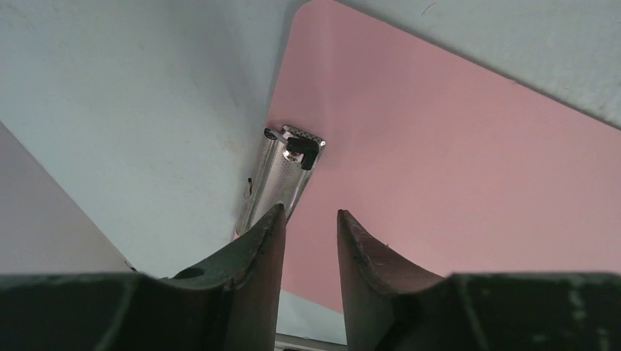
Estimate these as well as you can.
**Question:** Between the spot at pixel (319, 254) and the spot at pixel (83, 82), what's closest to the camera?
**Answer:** The spot at pixel (83, 82).

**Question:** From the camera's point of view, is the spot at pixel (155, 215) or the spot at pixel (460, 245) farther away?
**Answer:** The spot at pixel (155, 215).

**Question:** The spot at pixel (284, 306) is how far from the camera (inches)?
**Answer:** Approx. 11.4 inches.

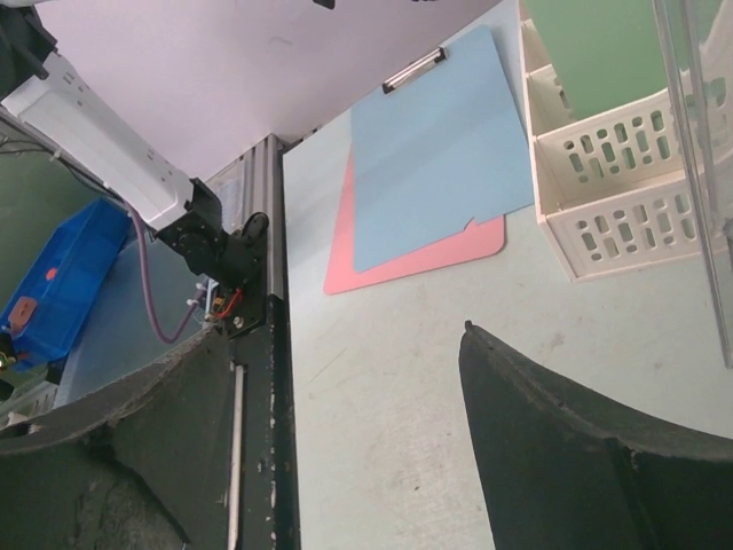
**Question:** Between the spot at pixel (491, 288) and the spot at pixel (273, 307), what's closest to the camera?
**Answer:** The spot at pixel (491, 288).

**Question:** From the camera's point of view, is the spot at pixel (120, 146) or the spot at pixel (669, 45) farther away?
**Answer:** The spot at pixel (120, 146).

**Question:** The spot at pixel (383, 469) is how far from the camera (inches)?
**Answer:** Approx. 16.6 inches.

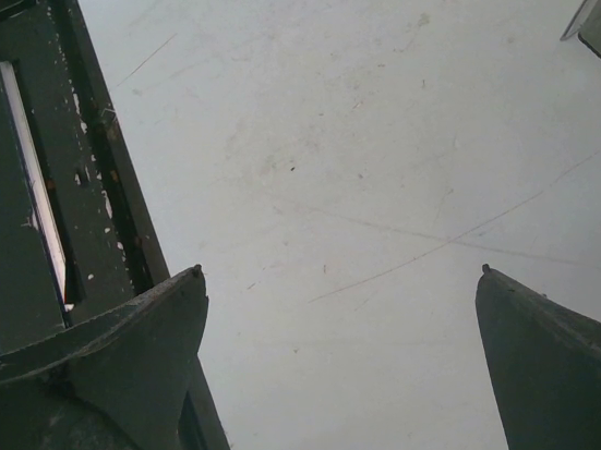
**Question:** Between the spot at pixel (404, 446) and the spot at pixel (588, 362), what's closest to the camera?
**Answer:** The spot at pixel (588, 362).

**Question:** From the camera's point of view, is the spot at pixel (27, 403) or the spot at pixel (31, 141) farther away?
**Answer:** The spot at pixel (31, 141).

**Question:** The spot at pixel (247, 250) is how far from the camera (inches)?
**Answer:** Approx. 14.6 inches.

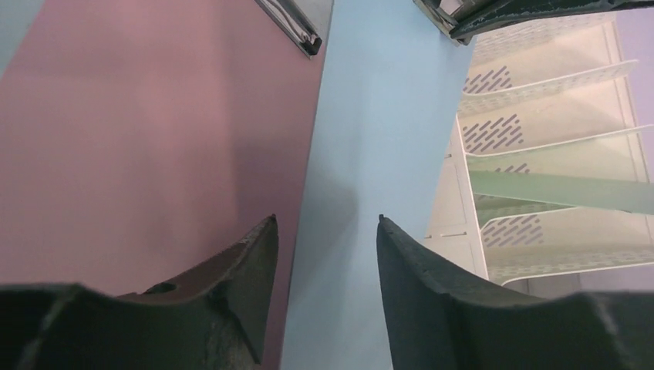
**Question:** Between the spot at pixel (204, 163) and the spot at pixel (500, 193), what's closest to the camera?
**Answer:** The spot at pixel (204, 163).

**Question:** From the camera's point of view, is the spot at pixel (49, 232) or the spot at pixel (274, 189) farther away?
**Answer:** The spot at pixel (274, 189).

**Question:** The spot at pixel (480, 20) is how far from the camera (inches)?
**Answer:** Approx. 6.8 inches.

